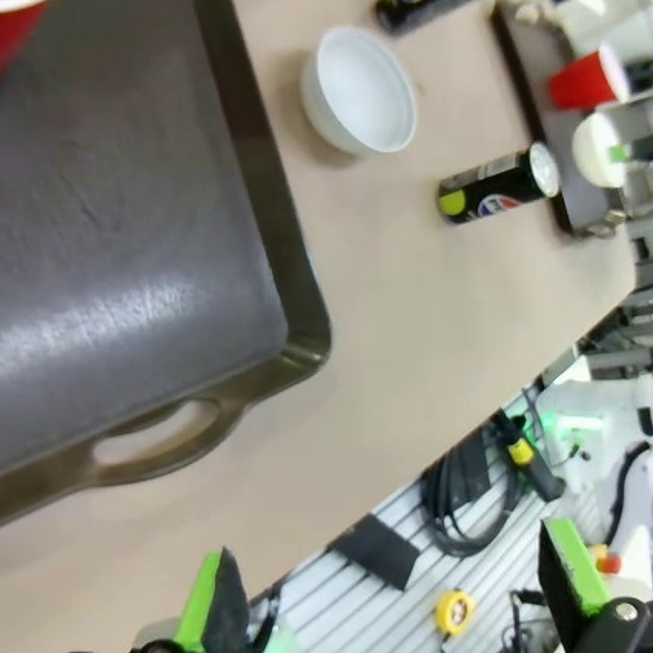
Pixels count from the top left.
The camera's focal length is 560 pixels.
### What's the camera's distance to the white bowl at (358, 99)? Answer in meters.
0.471

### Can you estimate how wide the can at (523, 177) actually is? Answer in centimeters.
4.9

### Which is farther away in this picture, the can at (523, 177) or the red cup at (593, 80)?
red cup

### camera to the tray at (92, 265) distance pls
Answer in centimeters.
29.6

